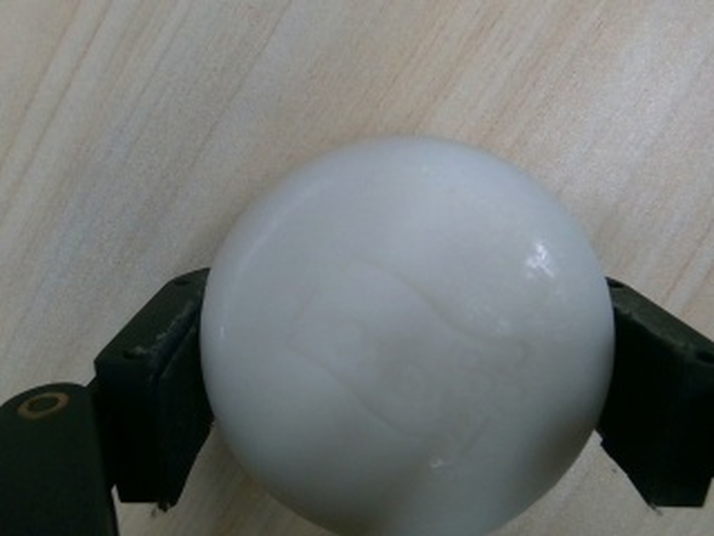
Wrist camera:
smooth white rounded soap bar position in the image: 409,336
